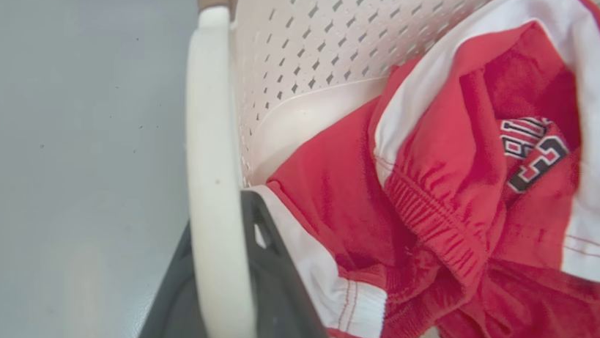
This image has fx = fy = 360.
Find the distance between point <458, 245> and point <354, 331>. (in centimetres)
5.9 centimetres
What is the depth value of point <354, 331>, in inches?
6.5 inches
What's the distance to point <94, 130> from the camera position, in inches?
8.6 inches
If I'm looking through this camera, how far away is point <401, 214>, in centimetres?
17.8 centimetres
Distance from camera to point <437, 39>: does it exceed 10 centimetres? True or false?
true
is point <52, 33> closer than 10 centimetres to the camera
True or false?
false
